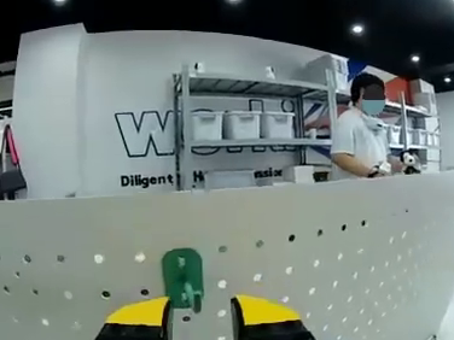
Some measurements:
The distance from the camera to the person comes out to 1314 mm.
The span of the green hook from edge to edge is 25 mm.
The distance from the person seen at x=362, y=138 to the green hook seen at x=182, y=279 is 1579 mm.
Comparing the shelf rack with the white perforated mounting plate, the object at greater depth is the shelf rack.
